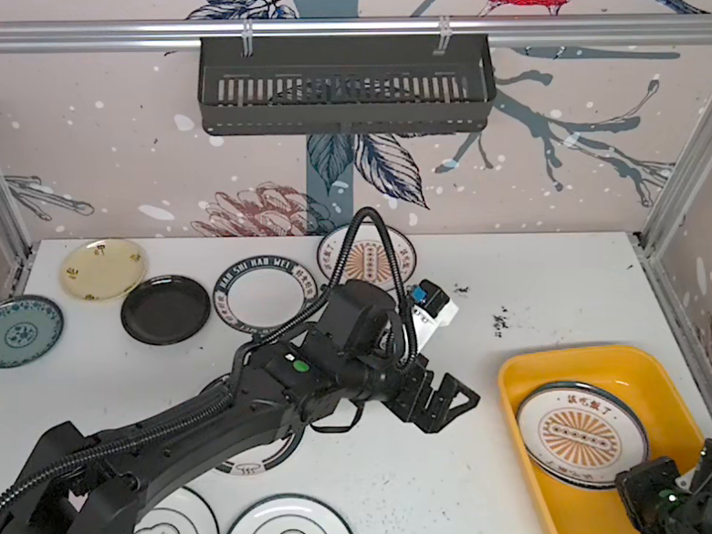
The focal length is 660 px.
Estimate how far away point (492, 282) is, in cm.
117.7
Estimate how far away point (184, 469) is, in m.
0.515
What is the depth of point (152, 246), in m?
1.234
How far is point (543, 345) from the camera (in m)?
1.081
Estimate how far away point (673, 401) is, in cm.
93.7
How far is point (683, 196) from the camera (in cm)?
117.1
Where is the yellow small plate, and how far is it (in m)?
(94, 268), 1.186 m
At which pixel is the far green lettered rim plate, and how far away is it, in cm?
(256, 294), 114.1 cm
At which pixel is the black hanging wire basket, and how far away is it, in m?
(246, 86), 0.955 m
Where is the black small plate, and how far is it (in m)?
(160, 309), 1.114 m
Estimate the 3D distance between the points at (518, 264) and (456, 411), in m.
0.532
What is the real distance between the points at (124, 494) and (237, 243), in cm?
84.3
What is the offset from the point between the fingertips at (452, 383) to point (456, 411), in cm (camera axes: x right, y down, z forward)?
-0.8, 2.3, -5.9
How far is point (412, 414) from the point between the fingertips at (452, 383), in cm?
11.0
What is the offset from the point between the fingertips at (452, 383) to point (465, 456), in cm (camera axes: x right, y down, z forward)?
5.2, 12.4, 15.1
